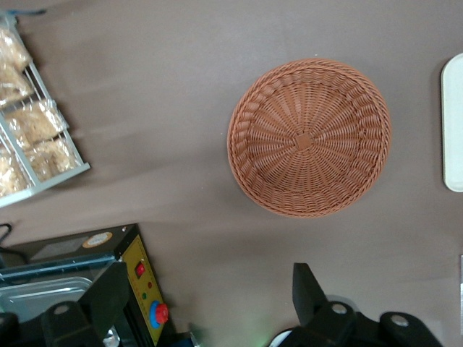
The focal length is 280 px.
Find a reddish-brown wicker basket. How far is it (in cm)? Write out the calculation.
Pixel: (309, 131)
Edges: (228, 138), (390, 138)
Apparent span = 390 - 228 = 162 px
Actual span ≈ 28.7 cm
Distance from the camera = focal length · actual span / apparent span = 280 · 28.7 / 162 = 49.6 cm
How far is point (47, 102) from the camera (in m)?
0.541
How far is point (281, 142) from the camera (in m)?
0.552
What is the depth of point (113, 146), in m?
0.591
